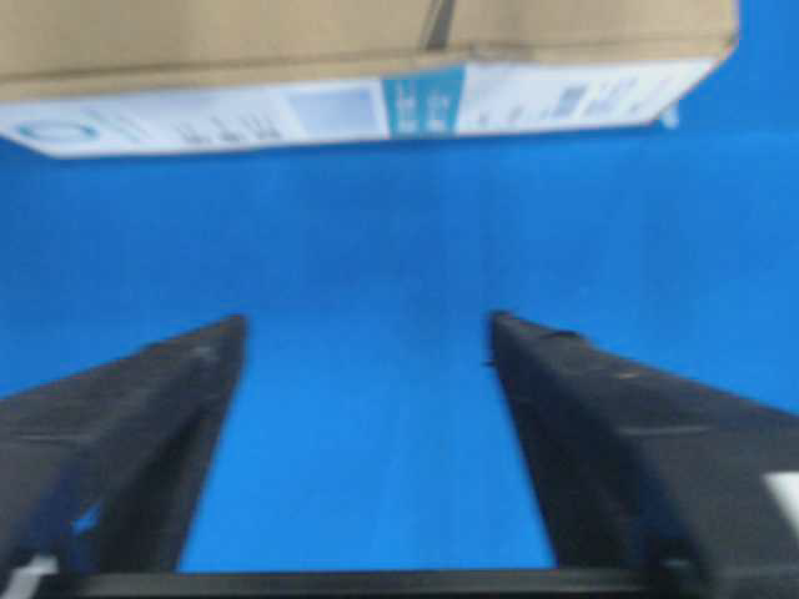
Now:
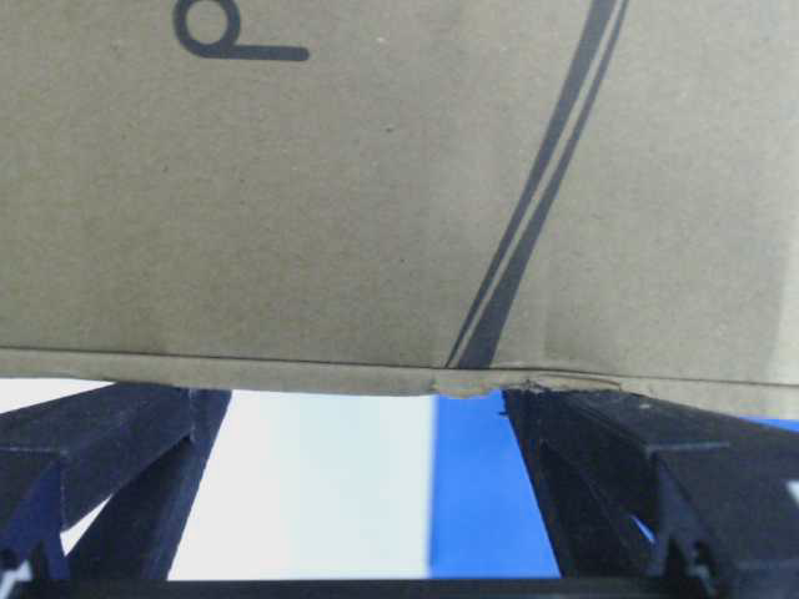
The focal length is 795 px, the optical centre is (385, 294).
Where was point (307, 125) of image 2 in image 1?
out of view
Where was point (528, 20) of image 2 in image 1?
out of view
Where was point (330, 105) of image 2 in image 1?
out of view
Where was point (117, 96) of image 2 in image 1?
out of view
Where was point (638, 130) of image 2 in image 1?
out of view
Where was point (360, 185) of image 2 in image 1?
out of view
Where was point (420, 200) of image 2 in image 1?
out of view
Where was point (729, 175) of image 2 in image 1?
out of view
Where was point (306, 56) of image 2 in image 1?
out of view
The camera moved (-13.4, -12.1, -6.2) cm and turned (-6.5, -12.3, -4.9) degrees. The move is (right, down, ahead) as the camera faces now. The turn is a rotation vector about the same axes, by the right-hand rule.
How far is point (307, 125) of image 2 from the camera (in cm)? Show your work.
In image 1: out of view, so can't triangulate
Depth ≈ 11.9 cm
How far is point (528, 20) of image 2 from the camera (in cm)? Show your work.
In image 1: out of view, so can't triangulate
Depth ≈ 11.7 cm
